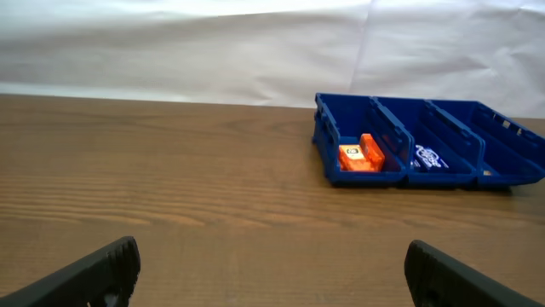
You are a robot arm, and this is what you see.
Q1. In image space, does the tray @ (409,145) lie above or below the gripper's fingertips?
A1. Above

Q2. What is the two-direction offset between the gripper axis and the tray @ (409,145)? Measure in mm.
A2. Right by 167 millimeters, down by 74 millimeters

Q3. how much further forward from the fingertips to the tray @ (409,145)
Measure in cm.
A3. 26.3 centimeters

